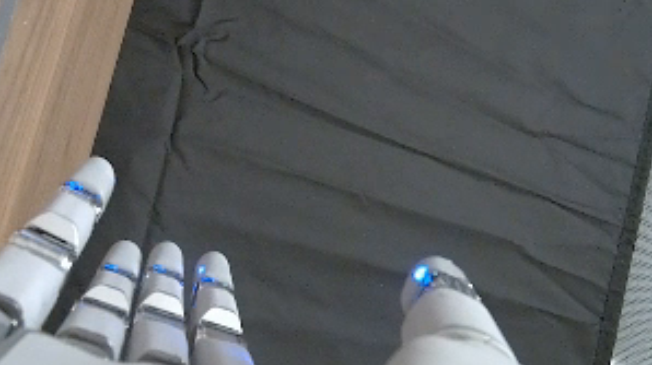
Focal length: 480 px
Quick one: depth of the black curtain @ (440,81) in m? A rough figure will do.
0.79
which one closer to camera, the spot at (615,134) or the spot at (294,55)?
spot at (294,55)
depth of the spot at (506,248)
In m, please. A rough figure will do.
0.80
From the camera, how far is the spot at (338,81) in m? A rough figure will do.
0.72
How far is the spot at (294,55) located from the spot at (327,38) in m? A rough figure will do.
0.06
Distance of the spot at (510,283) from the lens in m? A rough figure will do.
0.79
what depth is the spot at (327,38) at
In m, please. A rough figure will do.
0.72
